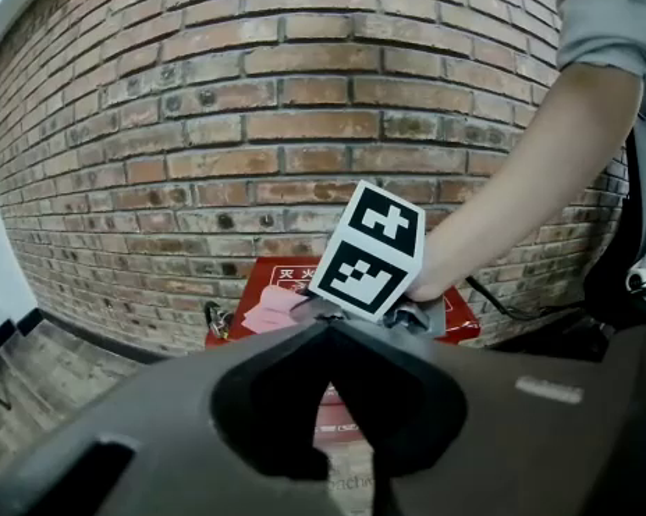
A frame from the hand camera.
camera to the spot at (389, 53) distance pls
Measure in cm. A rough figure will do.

25 centimeters

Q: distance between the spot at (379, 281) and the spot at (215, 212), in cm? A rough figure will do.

37 centimeters

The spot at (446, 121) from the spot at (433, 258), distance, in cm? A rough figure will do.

32 centimeters

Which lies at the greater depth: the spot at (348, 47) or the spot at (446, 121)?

The spot at (446, 121)

